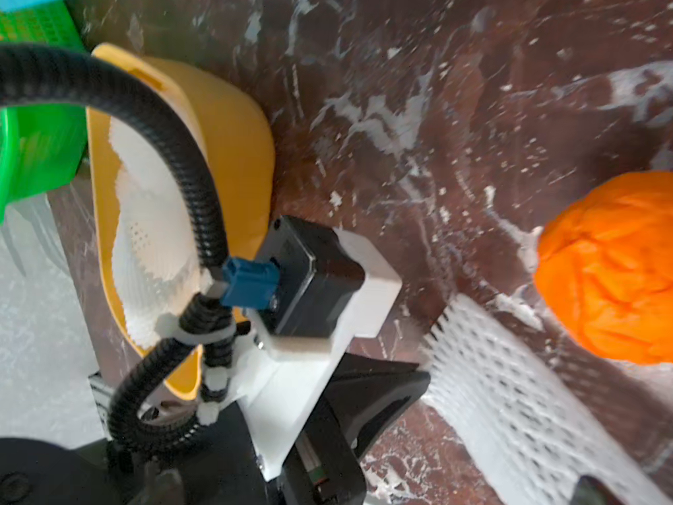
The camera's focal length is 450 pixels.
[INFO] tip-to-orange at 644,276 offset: Right by 8.5 cm, up by 1.5 cm, forward by 5.9 cm.
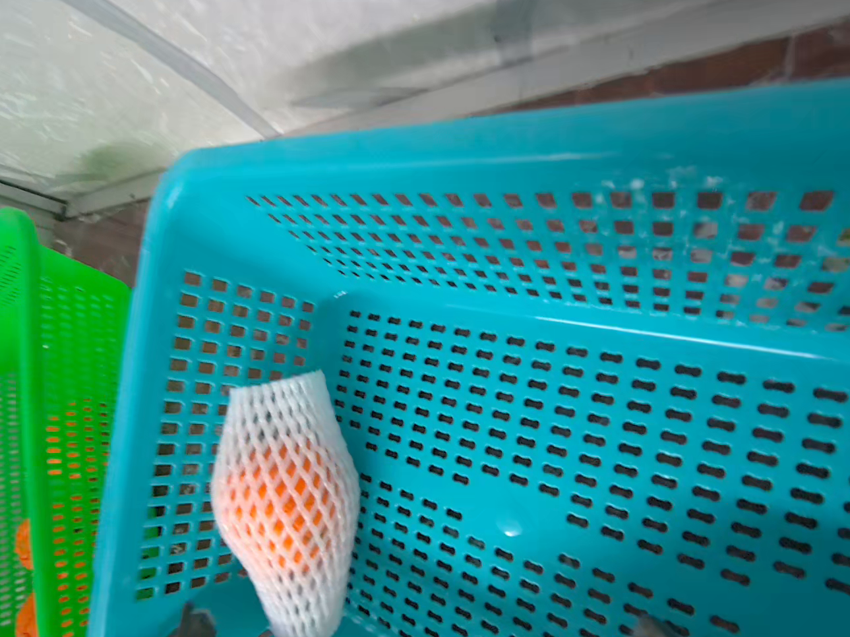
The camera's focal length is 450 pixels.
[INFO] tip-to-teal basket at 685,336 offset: Right by 10.9 cm, up by 2.1 cm, forward by 11.0 cm.
